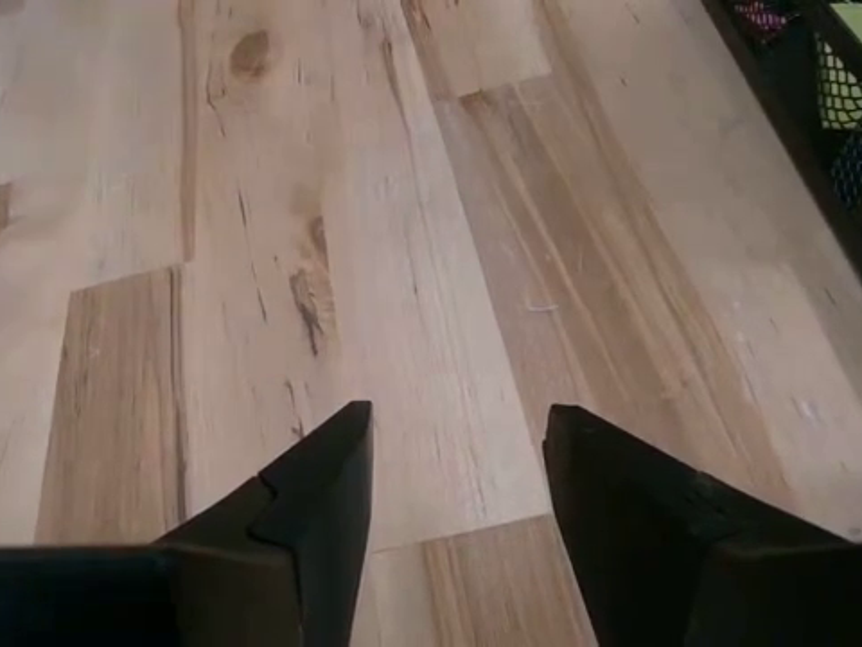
### Does the organizer @ [837, 117] lie closer than 10cm to the tips of the claw? Write 1 for yes and 0 for no.
0

